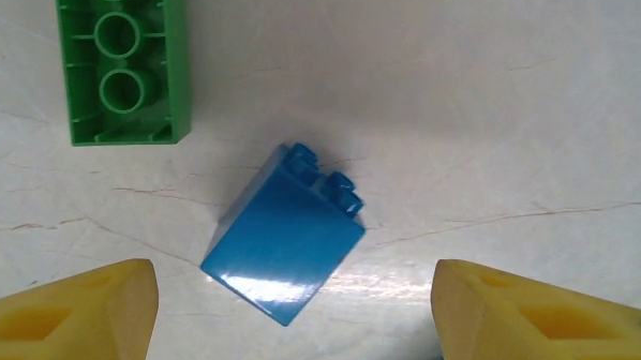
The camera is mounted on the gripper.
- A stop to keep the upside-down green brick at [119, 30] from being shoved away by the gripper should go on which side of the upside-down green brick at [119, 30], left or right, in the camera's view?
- left
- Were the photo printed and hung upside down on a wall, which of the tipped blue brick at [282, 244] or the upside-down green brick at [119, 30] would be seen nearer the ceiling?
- the tipped blue brick
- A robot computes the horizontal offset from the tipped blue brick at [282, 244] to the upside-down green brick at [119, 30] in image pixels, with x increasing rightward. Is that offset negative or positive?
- negative
